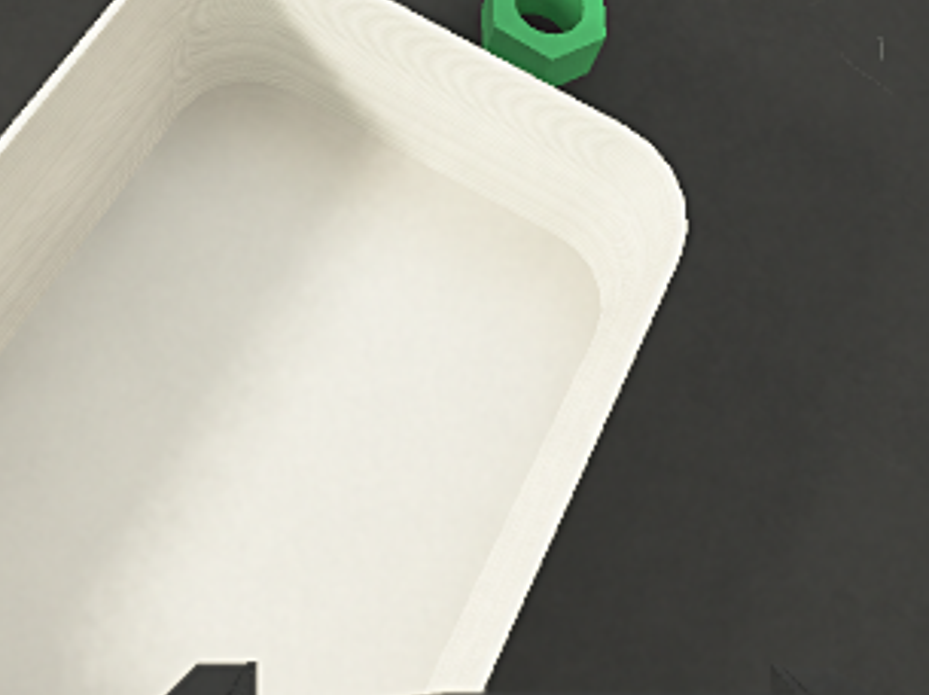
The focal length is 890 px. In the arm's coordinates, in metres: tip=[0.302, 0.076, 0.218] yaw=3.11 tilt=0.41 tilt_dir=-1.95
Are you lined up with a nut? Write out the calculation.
Nut: pixel (552, 1)
Spot straight below the gripper: (404, 661)
Gap right in the picture ≈ 0.047 m
Gap up in the picture ≈ 0.223 m
Picture right, in the arm's axes = (cos(yaw), sin(yaw)) = (cos(3.11), sin(3.11)) = (-1.000, 0.032)
Picture up, in the arm's axes = (-sin(yaw), cos(yaw)) = (-0.032, -1.000)
Move = gap right · picture right + gap up · picture up = 0.047 · (-1.000, 0.032) + 0.223 · (-0.032, -1.000) = (-0.054, -0.221) m
New position = tip + move = (0.302, 0.076) + (-0.054, -0.221) = (0.248, -0.145) m
Distance to move = √((-0.054)² + (-0.221)²) = 0.228 m
Lined up (within 0.02 m)? 0.228 ≥ 0.02, so no
